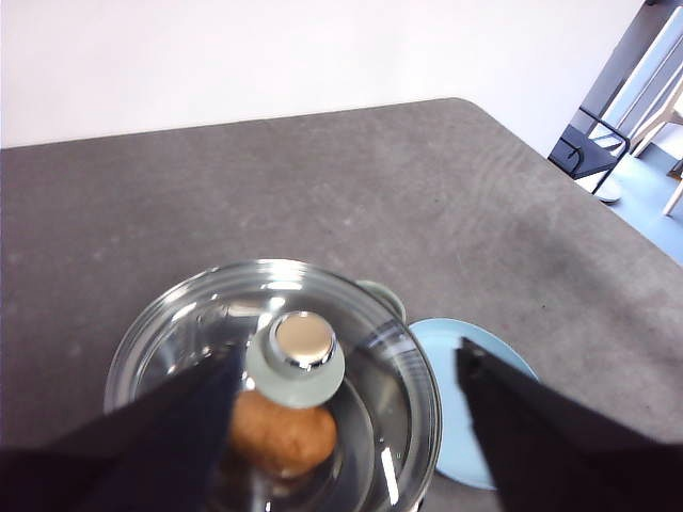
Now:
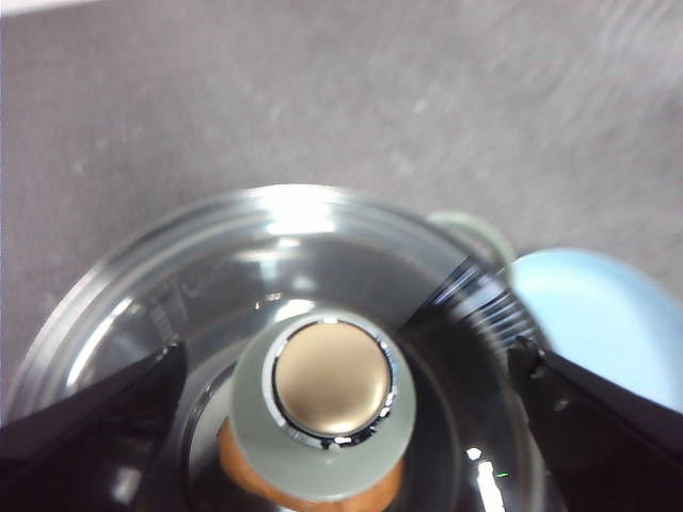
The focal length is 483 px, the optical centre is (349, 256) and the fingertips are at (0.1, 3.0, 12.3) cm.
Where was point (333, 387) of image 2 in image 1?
[305, 341]
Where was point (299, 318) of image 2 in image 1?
[285, 314]
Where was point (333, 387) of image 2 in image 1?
[305, 341]
